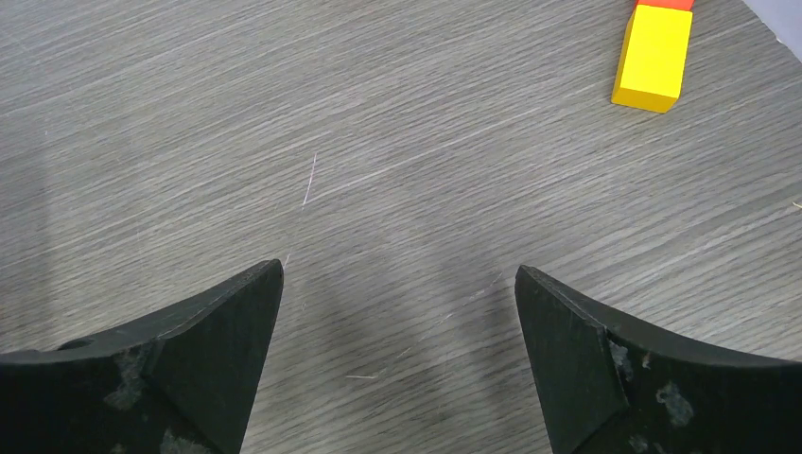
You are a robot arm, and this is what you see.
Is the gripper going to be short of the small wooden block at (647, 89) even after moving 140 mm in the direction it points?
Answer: no
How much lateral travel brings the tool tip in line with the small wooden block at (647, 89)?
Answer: right by 11.5 cm
